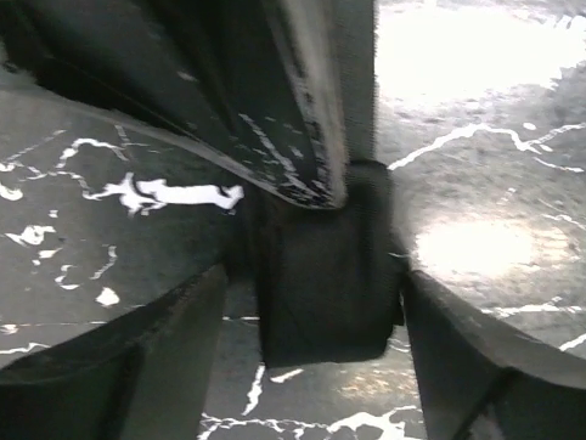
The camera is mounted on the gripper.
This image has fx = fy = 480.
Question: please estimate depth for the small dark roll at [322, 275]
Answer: Roughly 0.140 m from the viewpoint.

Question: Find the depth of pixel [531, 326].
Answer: Estimated at 0.155 m.

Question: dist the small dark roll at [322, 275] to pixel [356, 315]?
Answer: Roughly 0.016 m.

